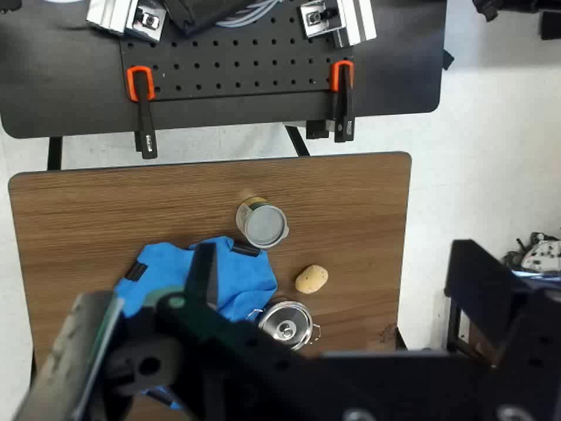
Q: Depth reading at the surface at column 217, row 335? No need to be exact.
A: About 97 mm from the camera.
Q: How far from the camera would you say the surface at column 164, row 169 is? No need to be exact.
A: About 639 mm.
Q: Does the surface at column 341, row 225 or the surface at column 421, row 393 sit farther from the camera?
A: Farther: the surface at column 341, row 225
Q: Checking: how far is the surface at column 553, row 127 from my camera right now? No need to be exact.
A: The depth is 1905 mm.
